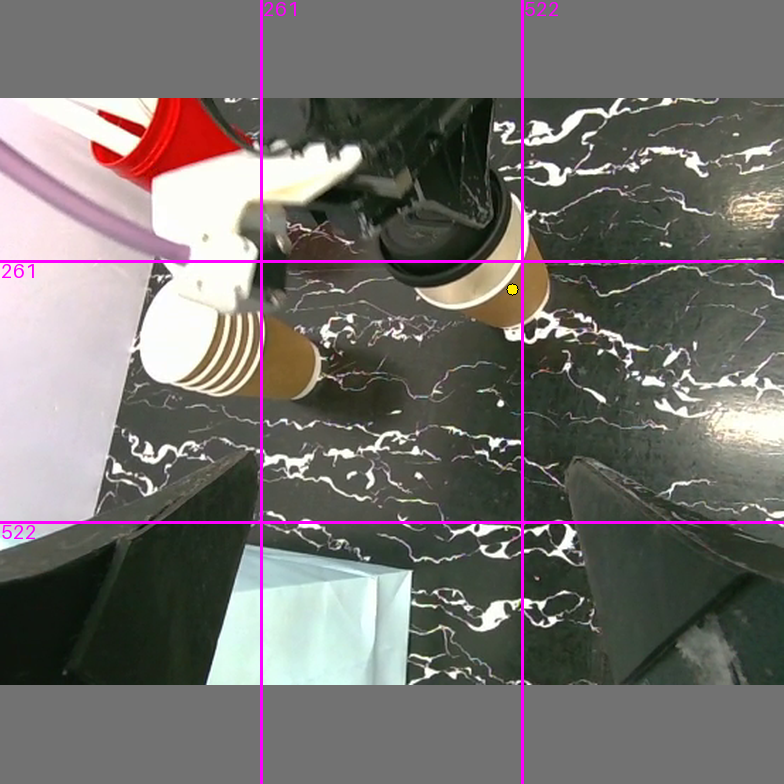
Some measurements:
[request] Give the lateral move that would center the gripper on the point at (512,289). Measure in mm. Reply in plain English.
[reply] Probably 63 mm right.
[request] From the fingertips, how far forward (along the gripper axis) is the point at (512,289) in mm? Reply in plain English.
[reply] About 208 mm.
